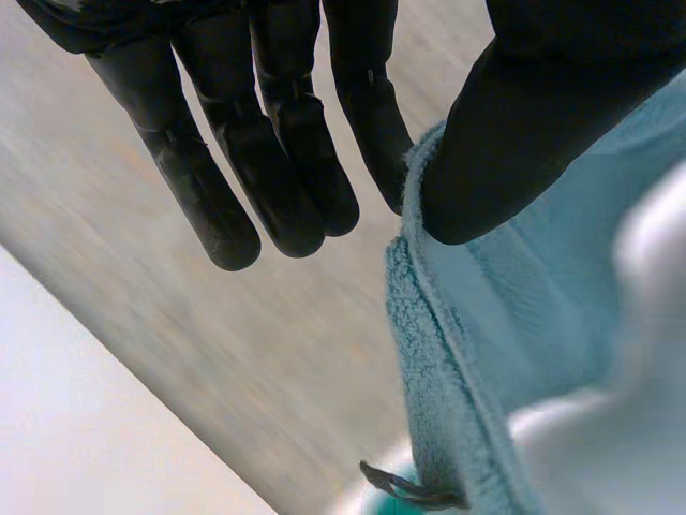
Compute the depth of the spot at 23,103 in camera coordinates. Answer: about 59.3 cm
Range to the spot at 123,179? Answer: about 60.6 cm
depth of the spot at 20,362 Answer: about 54.4 cm
Would you say the spot at 301,367 sits under 100 cm away from the camera? (yes/no) Answer: yes
Please give distance of the spot at 23,103 from the spot at 301,367. Answer: about 55.1 cm
